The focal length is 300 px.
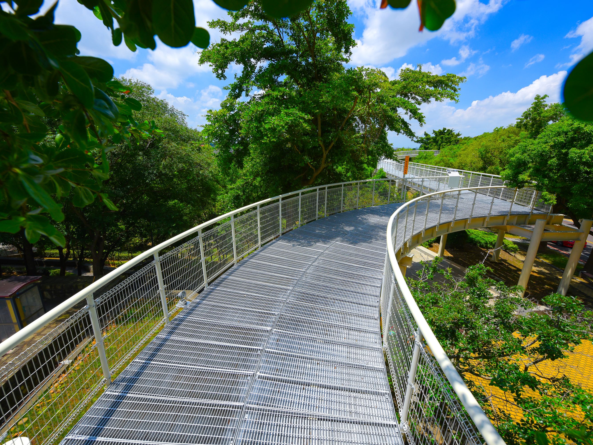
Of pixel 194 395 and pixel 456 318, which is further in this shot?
pixel 456 318

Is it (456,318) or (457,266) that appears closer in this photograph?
(456,318)

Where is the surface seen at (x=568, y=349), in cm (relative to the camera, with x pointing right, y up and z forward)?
(496, -231, 543)

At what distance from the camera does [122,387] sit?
302cm

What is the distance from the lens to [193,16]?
690 mm

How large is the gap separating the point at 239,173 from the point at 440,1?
13147 mm

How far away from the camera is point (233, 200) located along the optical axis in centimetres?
1305

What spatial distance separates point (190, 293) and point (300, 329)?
195 centimetres

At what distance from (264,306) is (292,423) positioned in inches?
81.7

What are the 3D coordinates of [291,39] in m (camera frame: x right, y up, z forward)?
(-0.22, 7.34, 11.83)

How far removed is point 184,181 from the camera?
1436cm

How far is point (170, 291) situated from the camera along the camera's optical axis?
4.36 metres

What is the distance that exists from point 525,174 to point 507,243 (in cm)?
1087

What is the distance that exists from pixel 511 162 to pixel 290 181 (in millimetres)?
10721

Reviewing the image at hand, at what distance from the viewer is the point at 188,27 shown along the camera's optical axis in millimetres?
689

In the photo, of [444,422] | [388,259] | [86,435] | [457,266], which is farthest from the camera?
[457,266]

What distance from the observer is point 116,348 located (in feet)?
10.9

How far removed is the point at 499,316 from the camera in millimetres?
6540

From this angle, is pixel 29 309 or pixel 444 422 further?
pixel 29 309

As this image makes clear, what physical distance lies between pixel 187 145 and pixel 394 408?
15.8 m

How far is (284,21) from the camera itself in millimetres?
10941

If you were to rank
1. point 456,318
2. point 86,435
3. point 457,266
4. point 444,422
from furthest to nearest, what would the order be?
1. point 457,266
2. point 456,318
3. point 86,435
4. point 444,422

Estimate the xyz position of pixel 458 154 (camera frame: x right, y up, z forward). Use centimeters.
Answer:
(1977, 836, 3627)
